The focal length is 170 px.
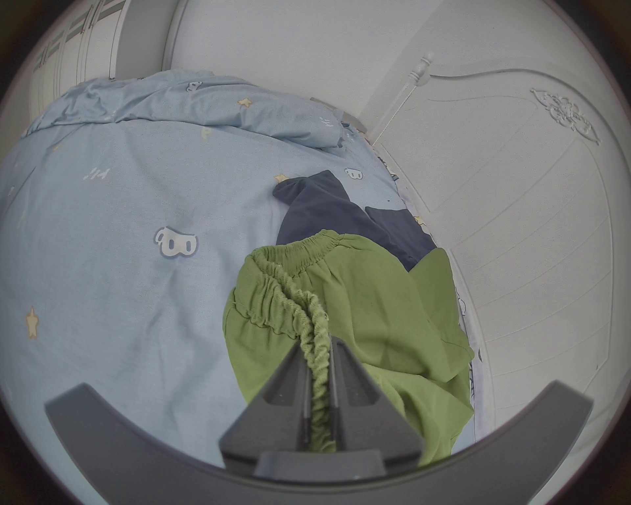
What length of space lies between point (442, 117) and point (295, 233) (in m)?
0.659

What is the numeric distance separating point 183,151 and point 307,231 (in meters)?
0.270

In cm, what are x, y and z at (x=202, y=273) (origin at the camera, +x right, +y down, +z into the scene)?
(-11.7, 2.1, 15.7)

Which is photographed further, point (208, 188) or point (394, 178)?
point (394, 178)

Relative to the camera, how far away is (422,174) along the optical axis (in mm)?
492

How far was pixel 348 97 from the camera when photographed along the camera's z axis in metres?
0.993

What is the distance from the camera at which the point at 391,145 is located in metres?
0.654

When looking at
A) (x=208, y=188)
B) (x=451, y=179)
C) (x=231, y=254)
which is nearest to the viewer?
(x=231, y=254)

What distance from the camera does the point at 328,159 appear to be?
1.341 feet

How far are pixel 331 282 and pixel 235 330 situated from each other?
92mm

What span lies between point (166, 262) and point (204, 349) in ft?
0.317

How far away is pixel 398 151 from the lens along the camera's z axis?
61.2 cm

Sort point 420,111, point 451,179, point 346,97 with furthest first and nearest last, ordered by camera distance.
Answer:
point 346,97 → point 420,111 → point 451,179

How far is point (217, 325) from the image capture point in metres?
0.140

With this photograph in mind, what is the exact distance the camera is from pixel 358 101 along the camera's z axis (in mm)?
1021

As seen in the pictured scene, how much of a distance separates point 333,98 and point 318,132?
1058 millimetres

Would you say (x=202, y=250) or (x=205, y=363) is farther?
(x=202, y=250)

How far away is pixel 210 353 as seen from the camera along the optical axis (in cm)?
12.5

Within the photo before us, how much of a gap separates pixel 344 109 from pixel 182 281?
1.523 meters

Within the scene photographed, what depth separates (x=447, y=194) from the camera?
398 mm

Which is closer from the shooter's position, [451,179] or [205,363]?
[205,363]

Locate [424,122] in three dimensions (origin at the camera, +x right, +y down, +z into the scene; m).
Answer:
(0.413, -0.489, 0.472)

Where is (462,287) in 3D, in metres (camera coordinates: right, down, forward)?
(0.359, 0.084, 0.330)
